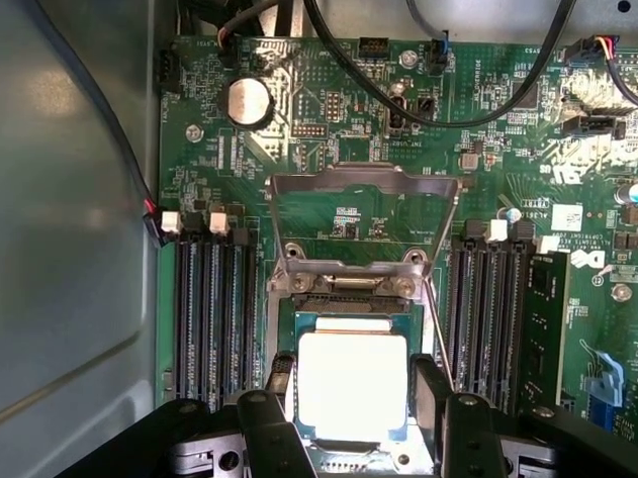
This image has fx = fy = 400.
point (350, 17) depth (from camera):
18.9 centimeters
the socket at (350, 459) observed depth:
18.1 centimeters
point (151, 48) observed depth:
17.2 centimeters
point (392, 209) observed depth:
17.9 centimeters
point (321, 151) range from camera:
17.9 centimeters
